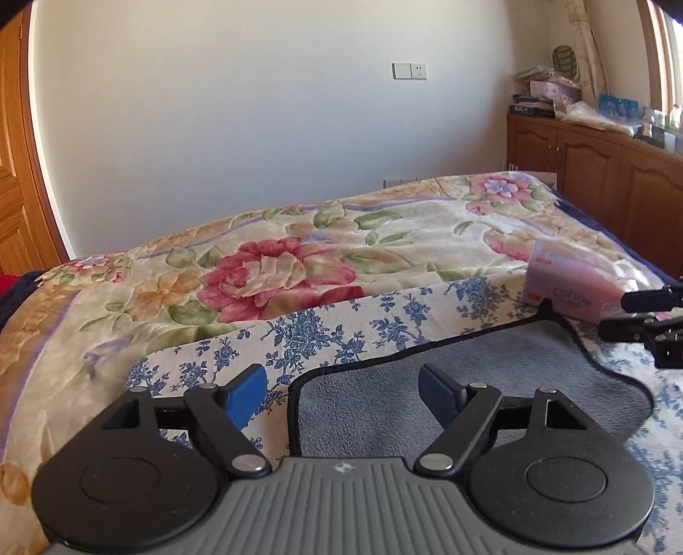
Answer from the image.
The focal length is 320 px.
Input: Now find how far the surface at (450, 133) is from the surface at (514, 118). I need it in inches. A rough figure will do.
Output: 16 in
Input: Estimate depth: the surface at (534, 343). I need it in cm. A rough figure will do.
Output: 29 cm
